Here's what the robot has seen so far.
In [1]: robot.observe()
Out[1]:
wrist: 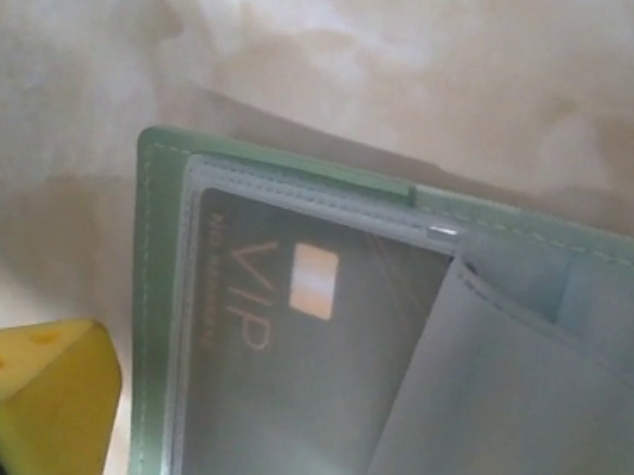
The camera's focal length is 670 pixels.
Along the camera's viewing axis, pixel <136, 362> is 15 cm out.
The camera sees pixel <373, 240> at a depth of 10 cm.
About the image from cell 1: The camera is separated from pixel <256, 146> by 13 cm.
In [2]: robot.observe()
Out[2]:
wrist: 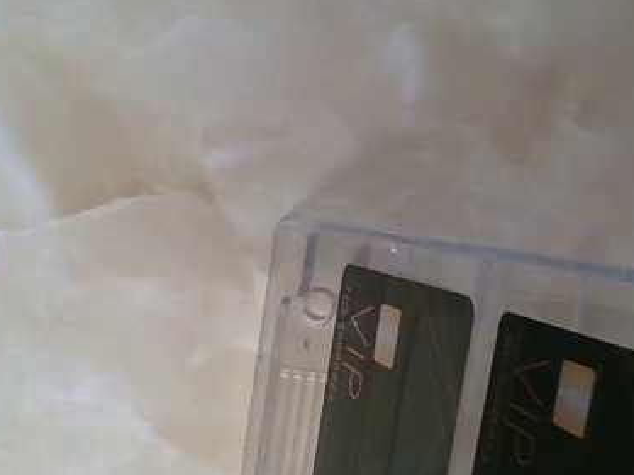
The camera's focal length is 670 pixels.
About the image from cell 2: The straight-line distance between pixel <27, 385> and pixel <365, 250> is 8 cm.
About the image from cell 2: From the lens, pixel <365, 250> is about 15 cm away.
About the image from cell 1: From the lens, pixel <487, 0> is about 9 cm away.
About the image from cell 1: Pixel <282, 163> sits 12 cm from the camera.
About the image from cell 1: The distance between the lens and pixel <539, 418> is 8 cm.
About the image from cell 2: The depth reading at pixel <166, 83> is 15 cm.
